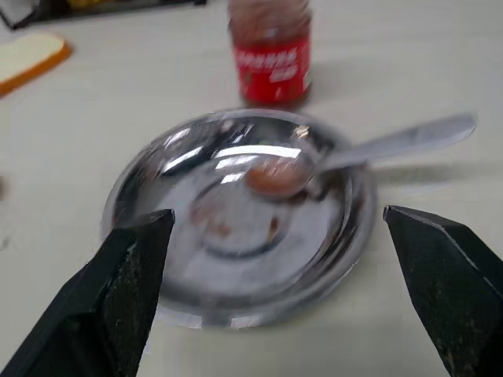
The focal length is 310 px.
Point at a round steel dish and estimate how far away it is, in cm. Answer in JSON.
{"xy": [250, 258], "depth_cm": 16.4}
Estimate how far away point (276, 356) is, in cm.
12.2
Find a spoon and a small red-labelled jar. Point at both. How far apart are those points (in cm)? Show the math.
Spoon: pixel (280, 177), depth ≈ 19.3 cm
Small red-labelled jar: pixel (269, 29), depth ≈ 19.9 cm
Offset across the image ≈ 9.6 cm
Depth offset = 19.9 - 19.3 = 0.6 cm
Total distance = √(offset across the image² + depth offset²) = √(9.6² + 0.6²) = 9.6 cm
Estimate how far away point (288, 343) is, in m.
0.127
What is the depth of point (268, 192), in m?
0.191
